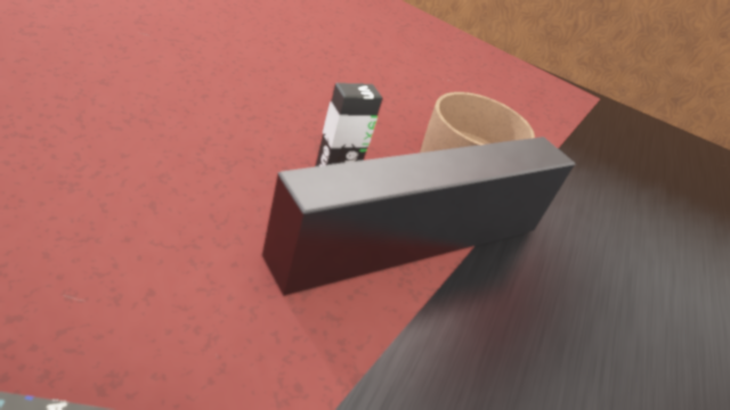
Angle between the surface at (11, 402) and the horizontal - 0 degrees
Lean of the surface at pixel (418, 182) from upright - 90 degrees
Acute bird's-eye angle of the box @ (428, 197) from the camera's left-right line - 30 degrees
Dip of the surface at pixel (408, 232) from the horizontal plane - 90 degrees
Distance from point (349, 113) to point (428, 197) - 0.060 m
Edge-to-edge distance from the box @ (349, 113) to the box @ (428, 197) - 0.033 m
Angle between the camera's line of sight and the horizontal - 38 degrees
